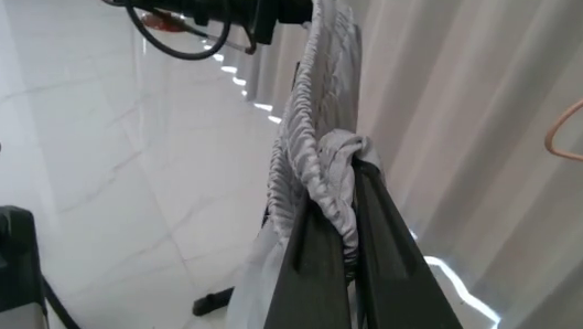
> In the actual world, the point at column 68, row 126 is how far from the point at column 564, row 221 in centimeters? A rough figure will do. Say it as you would aloud.
One hundred ninety-nine centimetres
> Need to know how much deeper the point at column 68, row 126 is than the point at column 548, row 263. (in centimeters) A rough figure will do. Say it as you would aloud.
Seventy centimetres
> Is the point at column 52, row 184 nearer the camera than the point at column 564, row 221, or is it the reverse?
The point at column 564, row 221
> Estimate depth: the point at column 110, row 193. (in centimeters) A rough figure will do. Say it as you would aloud.
One hundred forty centimetres
> Depth estimate for the point at column 581, row 83, please. (in centimeters) A rough figure will do. Say it as you would aloud.
Eighty-nine centimetres
> Tell me the distance from the camera to the point at column 517, row 222. (in centimeters) A rough figure will do. Say it as you would aloud.
One hundred seven centimetres
